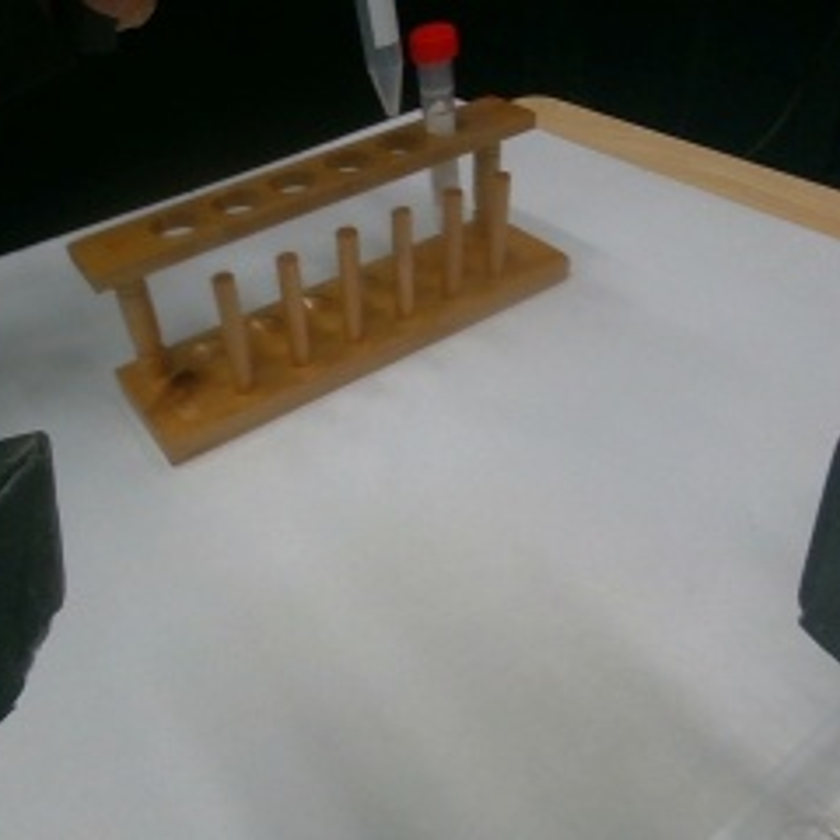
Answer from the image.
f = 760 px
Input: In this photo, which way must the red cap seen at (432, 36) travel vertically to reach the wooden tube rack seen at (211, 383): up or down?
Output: Down
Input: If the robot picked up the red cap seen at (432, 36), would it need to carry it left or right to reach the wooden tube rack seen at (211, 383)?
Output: Left
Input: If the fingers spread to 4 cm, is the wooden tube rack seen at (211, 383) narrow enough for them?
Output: No
